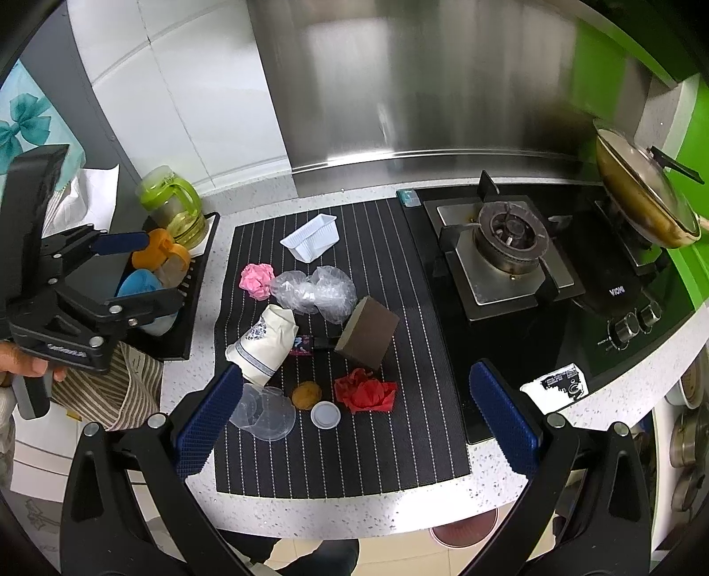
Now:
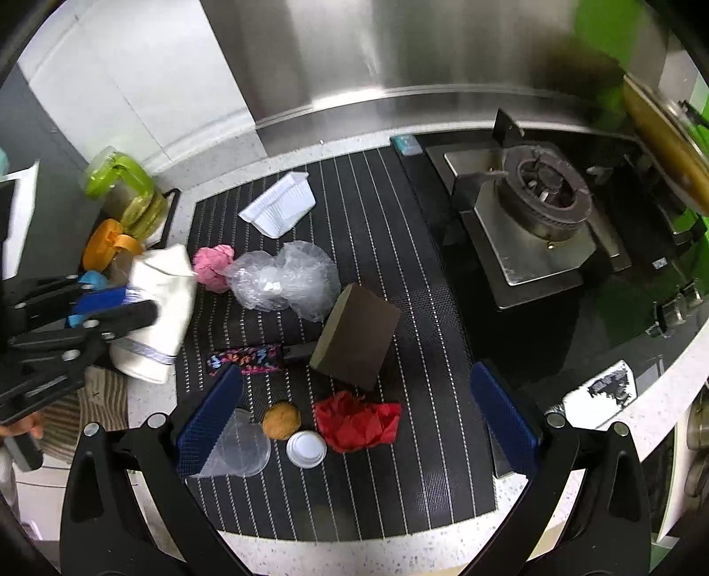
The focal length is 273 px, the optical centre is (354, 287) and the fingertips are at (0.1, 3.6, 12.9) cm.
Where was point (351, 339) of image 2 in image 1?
[365, 333]
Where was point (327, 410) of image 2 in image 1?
[344, 383]
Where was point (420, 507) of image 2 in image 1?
[411, 467]
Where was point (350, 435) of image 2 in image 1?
[362, 397]
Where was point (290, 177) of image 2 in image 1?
[320, 217]
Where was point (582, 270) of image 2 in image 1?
[537, 295]
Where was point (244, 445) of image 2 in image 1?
[273, 415]
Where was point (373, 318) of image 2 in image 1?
[380, 322]
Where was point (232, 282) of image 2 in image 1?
[277, 291]
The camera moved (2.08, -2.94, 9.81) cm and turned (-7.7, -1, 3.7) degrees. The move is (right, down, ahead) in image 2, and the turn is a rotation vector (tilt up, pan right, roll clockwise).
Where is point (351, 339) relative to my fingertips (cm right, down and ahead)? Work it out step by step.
Same point in image 1: (365, 333)
Lens distortion: small
Without the rotation = (365, 333) rotated by (7.7, 1, -3.7) degrees = (371, 295)
Parallax in y = 295 - 339 = -44 px
Pixels from centre = 295 - 287 = 8 px
Depth = (focal length · move down - pixels from centre · move ahead) / parallax = (273 · (-2.94) - 8 · 9.81) / (-44) = (-802.62 - 78.48) / (-44) = -881.1 / (-44) = 20.0 cm
Right of the camera = (x - centre x) · depth / focal length = (351 - 354) · 20.0 / 273 = -0.2 cm
Down from the camera = (y - centre y) · depth / focal length = (339 - 287) · 20.0 / 273 = 3.8 cm
From the fingertips = (right, down, depth) - fingertips = (-0.2, 3.8, 20.0) - (0.1, 3.6, 12.9) = (-0.3, 0.2, 7.1) cm
If I closed now, would that point be between the fingertips? no
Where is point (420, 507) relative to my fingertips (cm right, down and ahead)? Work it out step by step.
Same point in image 1: (411, 467)
Lens distortion: too large to triangulate
Depth by eye ≈ 16.7 cm
Right of the camera ≈ 5.5 cm
Down from the camera ≈ 18.3 cm
From the fingertips = (right, down, depth) - fingertips = (5.5, 18.3, 16.7) - (0.1, 3.6, 12.9) = (5.4, 14.7, 3.8) cm
If I closed now, would that point be between the fingertips? no
